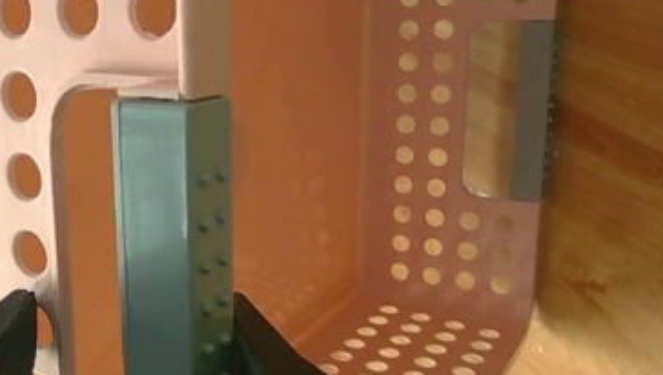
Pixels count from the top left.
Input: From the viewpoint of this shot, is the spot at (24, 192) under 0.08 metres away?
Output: No.
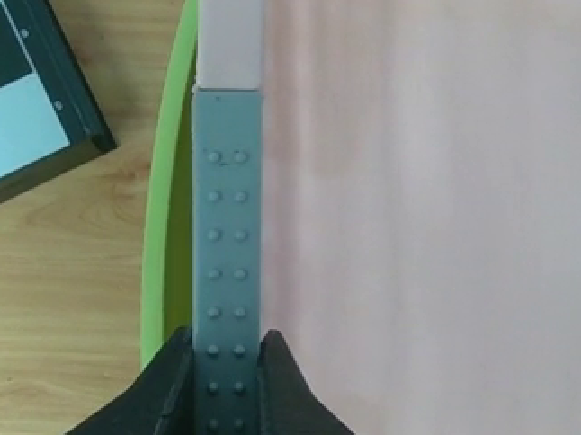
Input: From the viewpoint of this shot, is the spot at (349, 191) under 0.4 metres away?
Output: Yes.
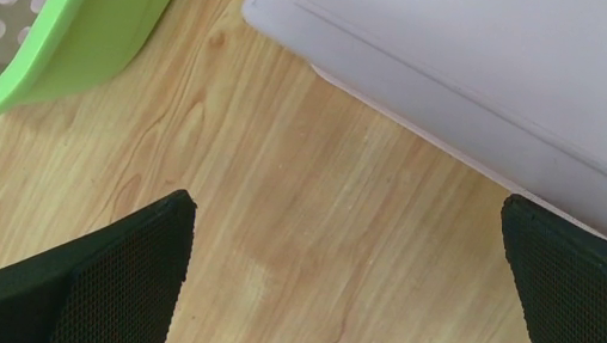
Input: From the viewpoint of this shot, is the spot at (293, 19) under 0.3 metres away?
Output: Yes.
